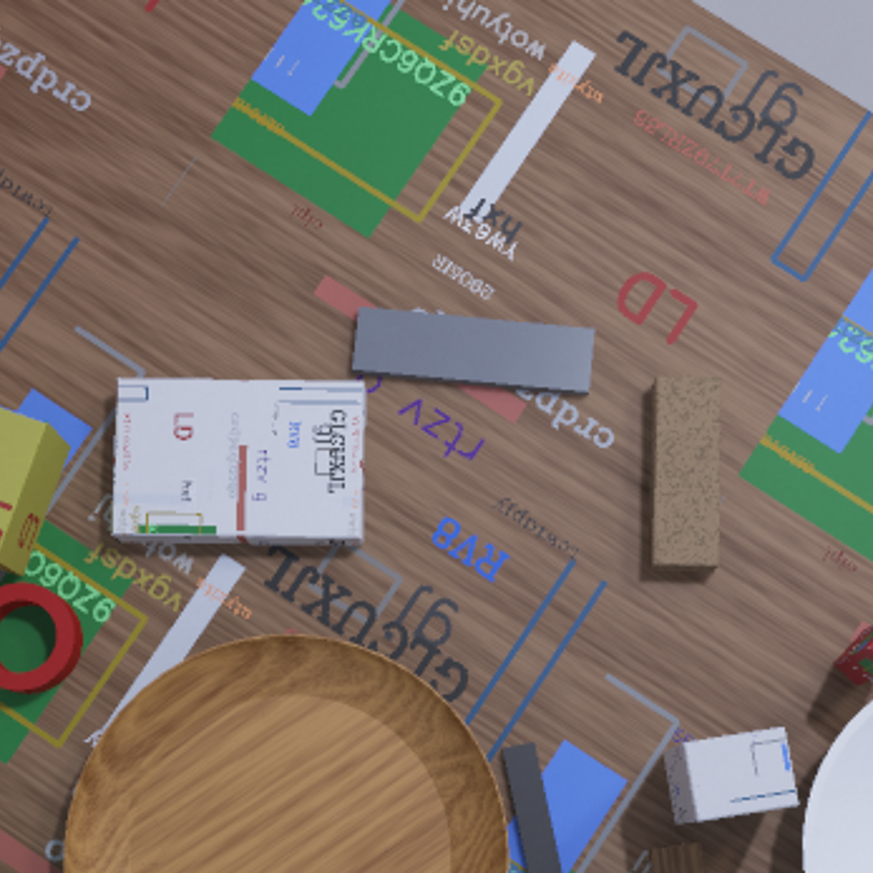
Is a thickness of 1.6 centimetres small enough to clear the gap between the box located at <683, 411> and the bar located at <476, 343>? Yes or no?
Yes.
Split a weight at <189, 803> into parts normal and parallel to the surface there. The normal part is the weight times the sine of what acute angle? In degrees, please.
90
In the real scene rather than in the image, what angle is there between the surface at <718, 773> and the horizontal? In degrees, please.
0
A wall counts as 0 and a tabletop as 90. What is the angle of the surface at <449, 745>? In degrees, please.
51
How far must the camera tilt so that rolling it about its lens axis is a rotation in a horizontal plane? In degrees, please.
12
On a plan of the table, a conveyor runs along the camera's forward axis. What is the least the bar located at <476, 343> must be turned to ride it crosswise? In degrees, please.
6
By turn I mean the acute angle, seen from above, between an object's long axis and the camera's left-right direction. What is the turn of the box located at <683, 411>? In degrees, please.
88
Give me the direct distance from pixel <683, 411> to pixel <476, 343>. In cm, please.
9.8
